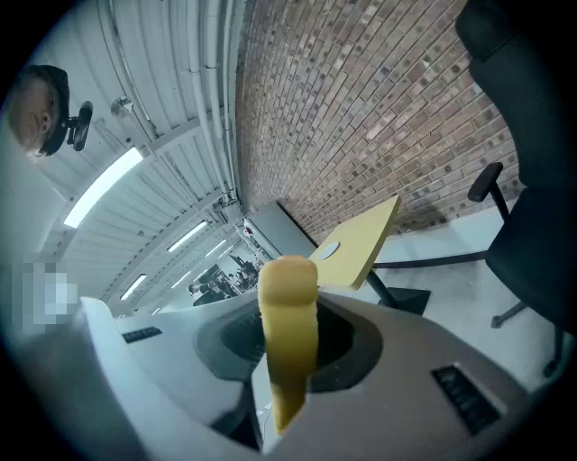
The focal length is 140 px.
proximity winner the surface at (295, 193) vs the surface at (178, 241): the surface at (295, 193)
the surface at (375, 140) camera distance: 0.68m
nearest to cam (the surface at (372, 255)|the surface at (178, 135)): the surface at (372, 255)
the surface at (207, 228) depth: 4.78m
the surface at (254, 180) distance from lens: 2.45m
